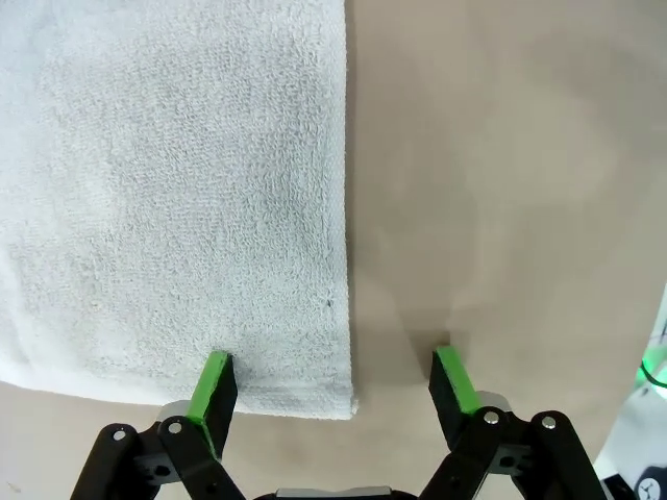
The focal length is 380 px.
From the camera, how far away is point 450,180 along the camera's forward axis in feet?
0.397

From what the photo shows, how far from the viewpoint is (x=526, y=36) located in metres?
0.102

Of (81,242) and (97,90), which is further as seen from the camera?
(81,242)

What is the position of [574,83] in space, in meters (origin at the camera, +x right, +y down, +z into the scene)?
(0.088, -0.063, 0.107)

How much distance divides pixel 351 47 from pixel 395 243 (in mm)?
67

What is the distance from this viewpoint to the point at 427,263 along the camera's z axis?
0.431 feet

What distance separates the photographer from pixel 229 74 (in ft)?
0.360

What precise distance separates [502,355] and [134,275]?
15.4 centimetres

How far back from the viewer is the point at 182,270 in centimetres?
13.4

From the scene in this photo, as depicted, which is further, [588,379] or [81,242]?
[588,379]

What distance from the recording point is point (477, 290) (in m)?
0.135

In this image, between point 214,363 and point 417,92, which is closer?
point 417,92

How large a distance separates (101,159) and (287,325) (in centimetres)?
9.5

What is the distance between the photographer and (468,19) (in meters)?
0.102

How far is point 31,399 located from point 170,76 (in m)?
0.204

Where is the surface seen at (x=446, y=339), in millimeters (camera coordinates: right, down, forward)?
(45, 32, 143)

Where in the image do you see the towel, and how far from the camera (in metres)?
(178, 199), 0.125 metres

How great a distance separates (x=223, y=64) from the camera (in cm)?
10.8
